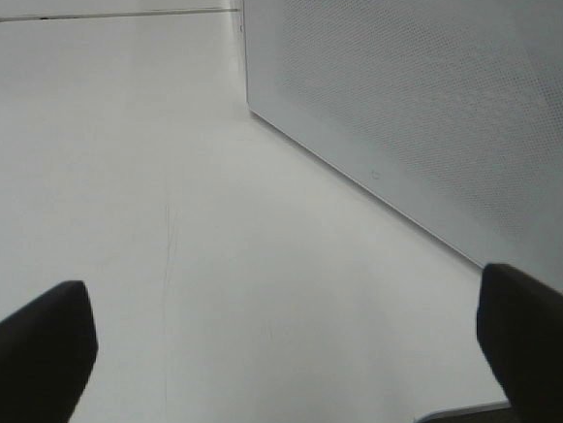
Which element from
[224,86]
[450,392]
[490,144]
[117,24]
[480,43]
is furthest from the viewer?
[117,24]

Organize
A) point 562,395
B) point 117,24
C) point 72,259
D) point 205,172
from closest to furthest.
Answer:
1. point 562,395
2. point 72,259
3. point 205,172
4. point 117,24

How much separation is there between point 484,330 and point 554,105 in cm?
22.1

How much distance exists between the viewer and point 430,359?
0.38m

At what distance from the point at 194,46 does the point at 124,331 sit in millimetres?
399

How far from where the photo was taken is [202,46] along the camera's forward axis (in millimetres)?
633

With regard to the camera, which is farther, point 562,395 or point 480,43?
point 480,43

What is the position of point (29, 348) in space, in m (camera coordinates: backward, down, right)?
(-0.095, 0.026, -0.049)

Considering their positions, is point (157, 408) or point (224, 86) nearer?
point (157, 408)

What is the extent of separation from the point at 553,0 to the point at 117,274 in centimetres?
37.1

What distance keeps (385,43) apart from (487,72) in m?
0.08

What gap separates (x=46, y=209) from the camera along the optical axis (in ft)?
1.51

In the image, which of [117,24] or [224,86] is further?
[117,24]

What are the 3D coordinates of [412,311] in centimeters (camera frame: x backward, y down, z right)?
(-40.2, 8.3, 10.9)

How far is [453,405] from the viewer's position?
1.173 feet

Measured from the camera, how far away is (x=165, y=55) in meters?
0.62

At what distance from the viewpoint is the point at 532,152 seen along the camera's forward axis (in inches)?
12.40

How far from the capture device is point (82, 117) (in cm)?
54.1

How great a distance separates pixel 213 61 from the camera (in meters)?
0.61

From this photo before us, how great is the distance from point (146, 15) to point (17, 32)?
170 millimetres

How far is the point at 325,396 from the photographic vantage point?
14.14 inches

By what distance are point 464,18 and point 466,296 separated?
0.23 m

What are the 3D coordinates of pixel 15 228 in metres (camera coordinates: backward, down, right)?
(-0.446, 0.015, -0.242)
